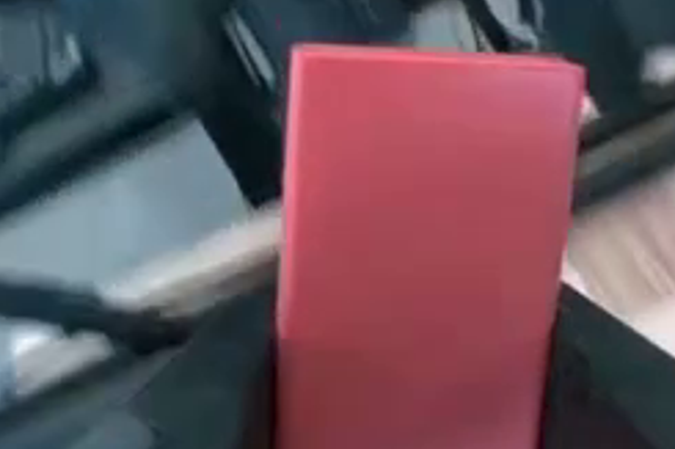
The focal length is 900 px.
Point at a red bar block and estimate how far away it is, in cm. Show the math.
Position in the image: (431, 133)
Opposite edges: (279, 318), (545, 334)
Size in pixels = sqrt((545 - 279)**2 + (334 - 318)**2) = 266 px
Physical size ~ 2.7 cm
Depth = focal length * physical size / size in pixels = 900 * 2.7 / 266 = 9.1 cm
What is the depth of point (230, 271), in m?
0.732
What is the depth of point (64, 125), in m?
1.001
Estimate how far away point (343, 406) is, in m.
0.095
